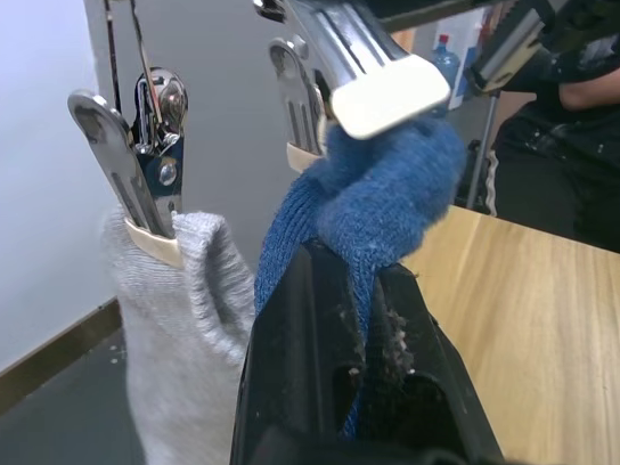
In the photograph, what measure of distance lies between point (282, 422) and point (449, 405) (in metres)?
0.02

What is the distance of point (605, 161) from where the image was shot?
3.164ft

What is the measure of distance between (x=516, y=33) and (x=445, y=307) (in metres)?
0.29

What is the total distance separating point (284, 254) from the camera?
0.314 ft

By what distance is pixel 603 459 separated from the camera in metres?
0.28

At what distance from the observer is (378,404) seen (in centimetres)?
6.7

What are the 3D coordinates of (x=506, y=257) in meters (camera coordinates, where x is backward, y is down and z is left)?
(-0.434, 0.024, -0.189)

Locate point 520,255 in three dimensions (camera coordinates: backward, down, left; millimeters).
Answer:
(-432, 22, -201)

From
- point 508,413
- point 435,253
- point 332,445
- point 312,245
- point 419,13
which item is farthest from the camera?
point 435,253

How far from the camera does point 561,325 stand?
1.191 feet

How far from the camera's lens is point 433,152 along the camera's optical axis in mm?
92

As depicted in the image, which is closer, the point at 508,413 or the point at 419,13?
the point at 419,13

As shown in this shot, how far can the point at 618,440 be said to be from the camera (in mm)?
284

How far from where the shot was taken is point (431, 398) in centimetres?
6.2

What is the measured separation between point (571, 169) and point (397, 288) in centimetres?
109.7

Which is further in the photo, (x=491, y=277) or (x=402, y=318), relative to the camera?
(x=491, y=277)

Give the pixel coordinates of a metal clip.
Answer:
[328, 84]

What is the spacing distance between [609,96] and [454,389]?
1058 mm
